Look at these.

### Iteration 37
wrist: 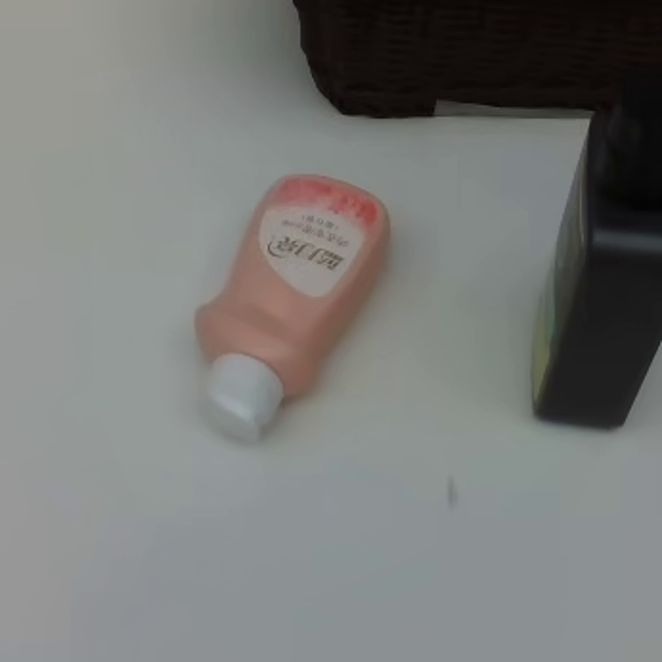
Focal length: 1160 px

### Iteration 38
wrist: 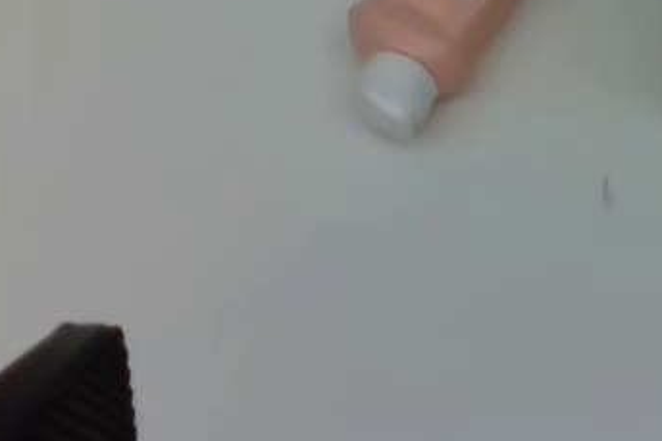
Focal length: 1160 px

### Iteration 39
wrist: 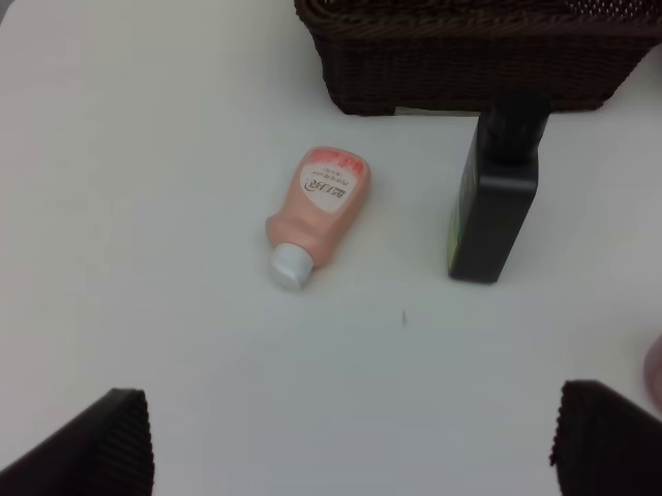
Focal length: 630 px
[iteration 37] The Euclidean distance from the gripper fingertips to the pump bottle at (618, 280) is 10 in.
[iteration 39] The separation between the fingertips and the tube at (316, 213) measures 12 in.
